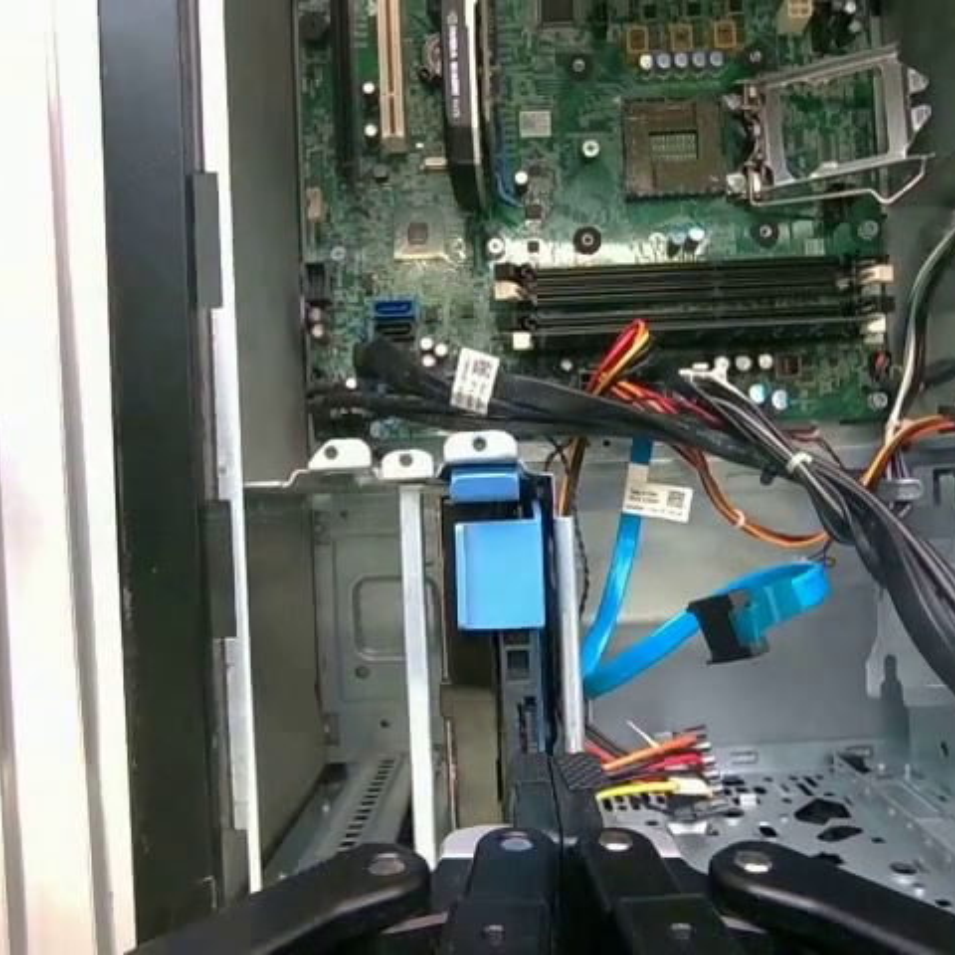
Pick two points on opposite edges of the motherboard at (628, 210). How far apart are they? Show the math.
Actual size ≈ 24.2 cm
Edges: (303, 210), (882, 210)
Size in the image = 882 - 303 = 579 px
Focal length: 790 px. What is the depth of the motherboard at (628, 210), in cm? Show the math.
Depth = focal length * actual size / size in the image = 790 * 24.2 / 579 = 33.0 cm
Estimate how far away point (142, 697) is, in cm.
17.5
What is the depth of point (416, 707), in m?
0.194
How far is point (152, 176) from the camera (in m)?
0.176
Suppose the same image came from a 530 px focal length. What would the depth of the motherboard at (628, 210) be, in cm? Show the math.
Depth = focal length * actual size / size in the image = 530 * 24.2 / 579 = 22.2 cm
